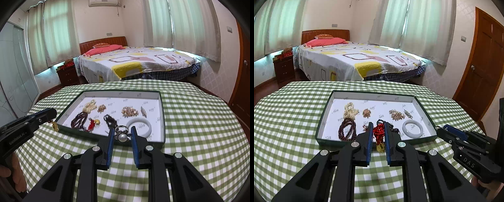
- How far does the spot at <448, 58> lie from the point of view of this shot? [cm] Roughly is fine. Spell it out.
- one hundred twenty-five centimetres
- How far does the tray @ <375, 94> lie from the point of view of this shot? [cm] Roughly is fine. Spell it out.
- thirty-eight centimetres
- How far does the spot at <426, 92> lie from the point of view of this shot? [cm] Roughly is fine. Spell it out.
- sixty centimetres
- How far does the spot at <350, 119> lie from the point of view of this shot? [cm] Roughly is fine. Spell it out.
- twenty-eight centimetres
- How far does the spot at <374, 34> lie from the point of view of this shot? [cm] Roughly is fine. Spell it out.
- one hundred eighty-one centimetres
- How far does the spot at <389, 107> lie from the point of view of this shot? [cm] Roughly is fine. Spell it out.
- thirty-seven centimetres
- What is the direct line distance between the tray @ <375, 94> and the spot at <448, 58>? [cm] Roughly is fine. Spell it out.
- one hundred sixty centimetres
- How far is the spot at <449, 132> from me, looking through this camera? [cm] Roughly is fine. Spell it out.
- fourteen centimetres
